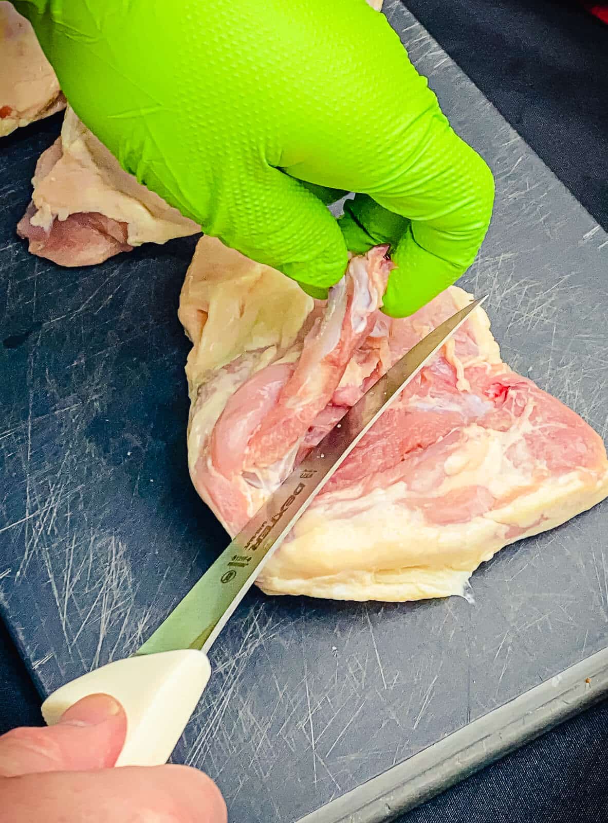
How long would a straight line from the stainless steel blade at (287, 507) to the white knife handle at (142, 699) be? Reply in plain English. Straight-line distance, the stainless steel blade at (287, 507) to the white knife handle at (142, 699): 9.8cm.
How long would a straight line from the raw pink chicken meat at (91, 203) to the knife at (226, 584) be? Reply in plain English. Straight-line distance, the raw pink chicken meat at (91, 203) to the knife at (226, 584): 18.3cm.
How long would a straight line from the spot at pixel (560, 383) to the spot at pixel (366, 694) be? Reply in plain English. Straight-line distance, the spot at pixel (560, 383) to the spot at pixel (366, 694): 14.2cm.
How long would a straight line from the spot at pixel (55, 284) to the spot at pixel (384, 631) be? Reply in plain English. Straight-line distance, the spot at pixel (55, 284) to the spot at pixel (384, 631): 19.1cm.
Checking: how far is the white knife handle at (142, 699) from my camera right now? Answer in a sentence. From the viewpoint of this photo, the white knife handle at (142, 699) is 29.7cm away.
